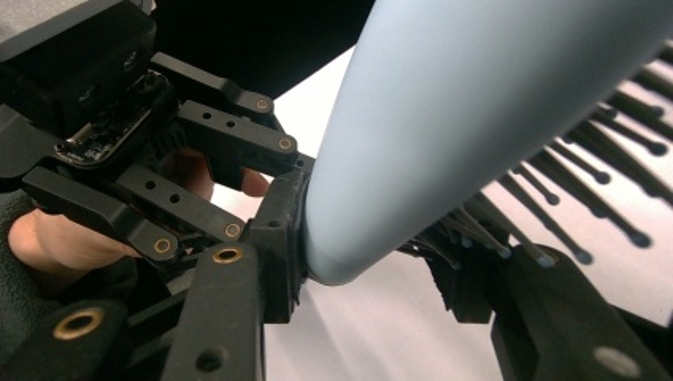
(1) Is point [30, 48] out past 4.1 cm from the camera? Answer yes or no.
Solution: yes
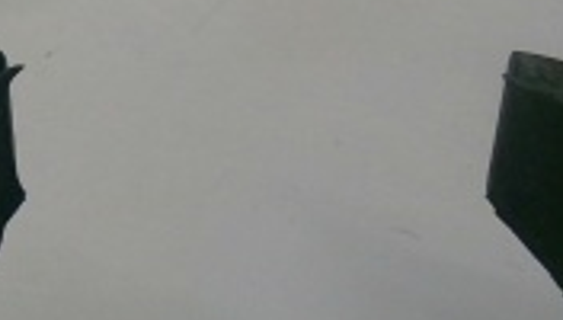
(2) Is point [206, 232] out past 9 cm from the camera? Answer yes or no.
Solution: yes
